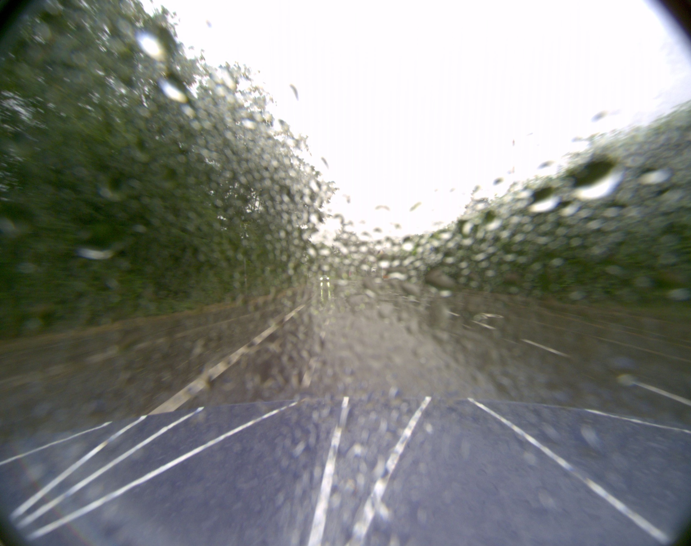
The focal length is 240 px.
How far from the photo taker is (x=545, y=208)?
339 inches

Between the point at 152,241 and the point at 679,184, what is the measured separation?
13.4 m

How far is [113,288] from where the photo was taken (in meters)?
6.92

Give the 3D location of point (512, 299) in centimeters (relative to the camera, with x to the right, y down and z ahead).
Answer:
(762, 108, 1117)

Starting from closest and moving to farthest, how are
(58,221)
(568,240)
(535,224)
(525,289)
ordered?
(58,221), (568,240), (535,224), (525,289)

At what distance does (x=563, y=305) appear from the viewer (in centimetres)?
858

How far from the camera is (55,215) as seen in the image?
653cm

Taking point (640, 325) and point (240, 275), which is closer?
point (640, 325)

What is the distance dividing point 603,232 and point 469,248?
24.9 ft

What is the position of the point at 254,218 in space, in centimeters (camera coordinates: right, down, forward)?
(-662, -408, 1734)

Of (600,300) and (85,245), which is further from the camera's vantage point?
(600,300)

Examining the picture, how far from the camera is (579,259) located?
7.71 m

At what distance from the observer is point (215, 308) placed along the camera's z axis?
1053 centimetres

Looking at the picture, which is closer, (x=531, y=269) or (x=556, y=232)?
(x=556, y=232)

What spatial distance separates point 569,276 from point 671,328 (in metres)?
3.16

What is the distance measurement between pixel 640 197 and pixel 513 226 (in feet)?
14.7

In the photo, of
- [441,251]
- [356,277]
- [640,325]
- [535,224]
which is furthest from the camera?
[356,277]

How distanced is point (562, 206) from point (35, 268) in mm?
14394

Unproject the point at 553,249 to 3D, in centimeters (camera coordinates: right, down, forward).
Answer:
(744, -95, 875)

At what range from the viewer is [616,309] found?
269 inches

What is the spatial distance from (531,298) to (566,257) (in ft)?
9.58

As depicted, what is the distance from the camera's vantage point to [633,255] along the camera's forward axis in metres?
6.21

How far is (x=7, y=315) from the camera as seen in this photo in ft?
16.1
